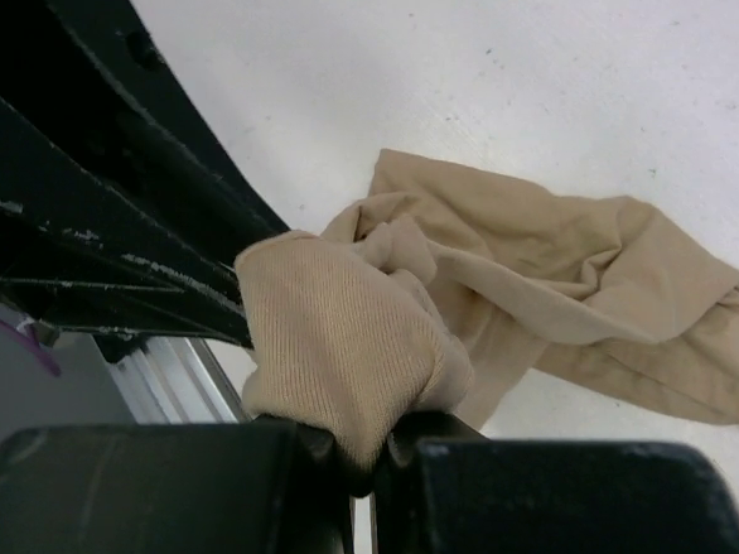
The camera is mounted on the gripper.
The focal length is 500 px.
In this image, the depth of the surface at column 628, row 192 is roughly 362 millimetres.
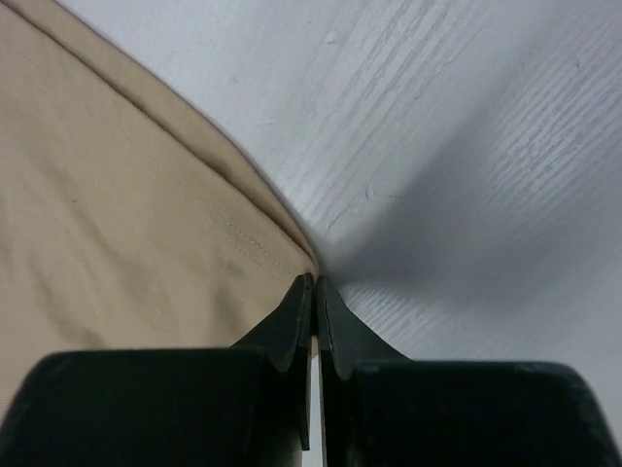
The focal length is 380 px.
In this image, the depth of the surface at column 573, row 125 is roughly 108 millimetres.
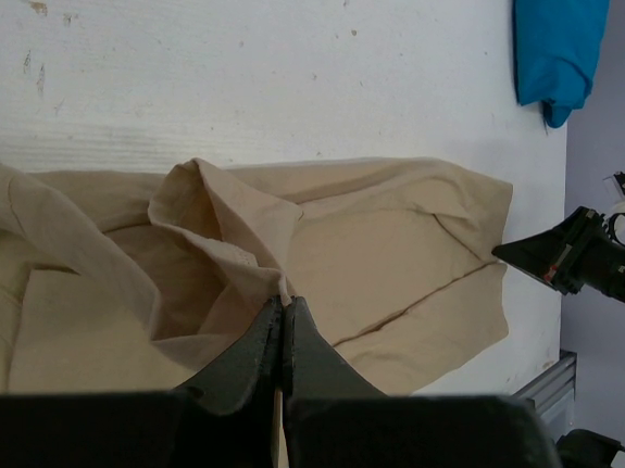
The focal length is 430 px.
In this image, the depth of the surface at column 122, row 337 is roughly 284 millimetres.
